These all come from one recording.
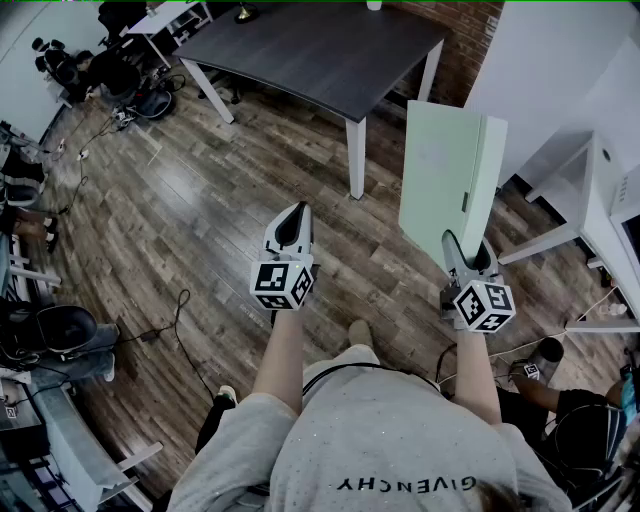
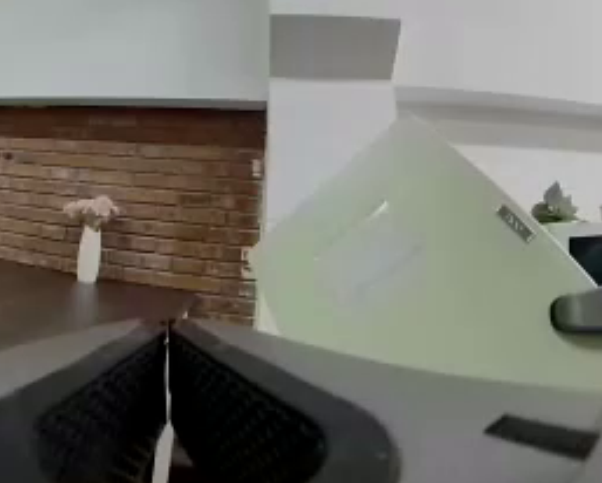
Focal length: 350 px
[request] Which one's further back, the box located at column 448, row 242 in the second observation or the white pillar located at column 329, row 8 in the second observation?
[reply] the white pillar
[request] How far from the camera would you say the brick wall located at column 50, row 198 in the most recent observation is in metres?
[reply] 1.162 metres
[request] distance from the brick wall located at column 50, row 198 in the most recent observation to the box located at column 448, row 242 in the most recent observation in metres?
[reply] 1.384 metres
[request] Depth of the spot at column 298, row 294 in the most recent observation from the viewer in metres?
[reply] 0.397 metres
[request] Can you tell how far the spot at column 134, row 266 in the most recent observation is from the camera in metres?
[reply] 1.223 metres
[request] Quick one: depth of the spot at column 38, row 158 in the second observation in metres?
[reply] 1.147 metres
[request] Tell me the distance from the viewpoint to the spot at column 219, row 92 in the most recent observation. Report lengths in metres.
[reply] 1.136 metres
